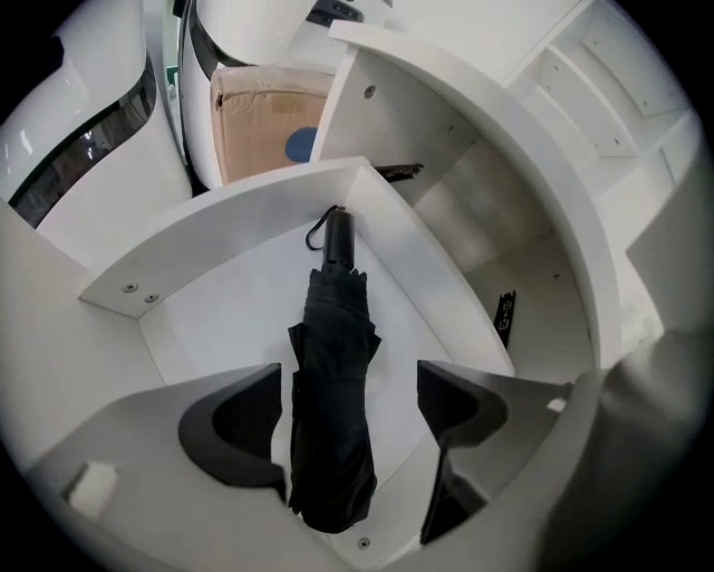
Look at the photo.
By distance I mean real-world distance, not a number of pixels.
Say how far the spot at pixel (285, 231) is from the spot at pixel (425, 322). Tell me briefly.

Just about 21.9 centimetres.

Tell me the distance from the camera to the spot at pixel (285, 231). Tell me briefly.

It's about 19.4 centimetres away.

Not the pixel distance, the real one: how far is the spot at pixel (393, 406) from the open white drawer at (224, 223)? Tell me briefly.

Just about 25.2 centimetres.

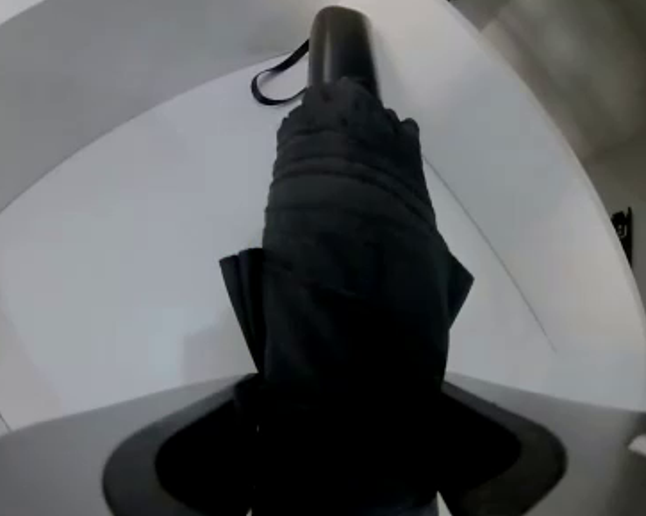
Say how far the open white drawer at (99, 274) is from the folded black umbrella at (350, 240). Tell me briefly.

Just about 11.5 centimetres.

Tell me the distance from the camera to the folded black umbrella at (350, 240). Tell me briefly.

It's about 8.8 centimetres away.

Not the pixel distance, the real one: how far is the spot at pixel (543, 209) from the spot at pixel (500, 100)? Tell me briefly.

Just about 6.4 centimetres.

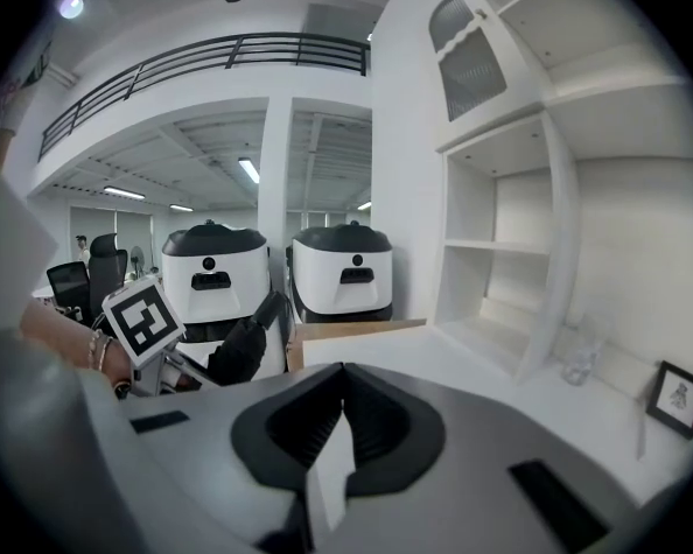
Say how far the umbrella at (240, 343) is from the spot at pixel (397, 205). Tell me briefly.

Just about 116.4 centimetres.

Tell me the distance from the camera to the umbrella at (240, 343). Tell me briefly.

It's about 20.9 centimetres away.

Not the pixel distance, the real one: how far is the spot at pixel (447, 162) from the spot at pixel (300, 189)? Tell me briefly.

Just about 479.7 centimetres.

